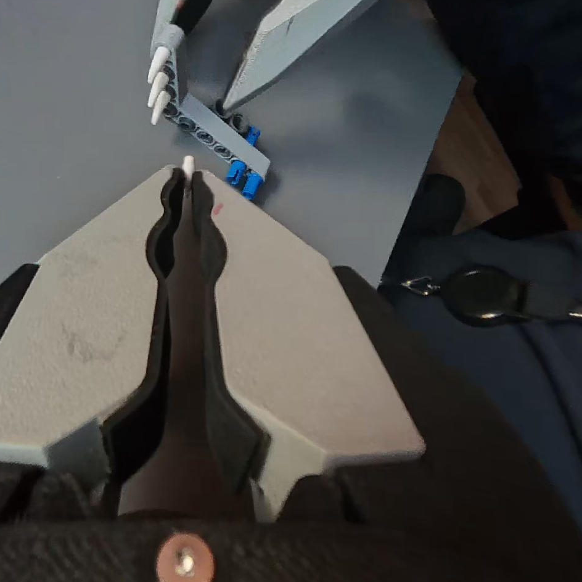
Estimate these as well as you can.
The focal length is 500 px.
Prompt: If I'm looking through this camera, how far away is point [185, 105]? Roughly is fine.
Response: About 6 in.

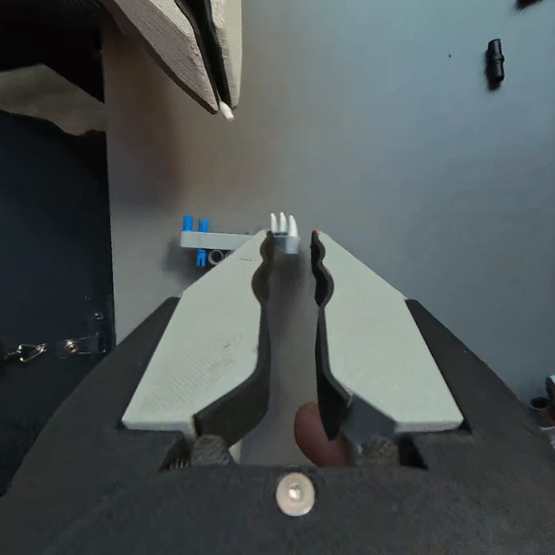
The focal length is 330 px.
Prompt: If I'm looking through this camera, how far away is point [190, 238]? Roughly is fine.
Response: About 6 in.

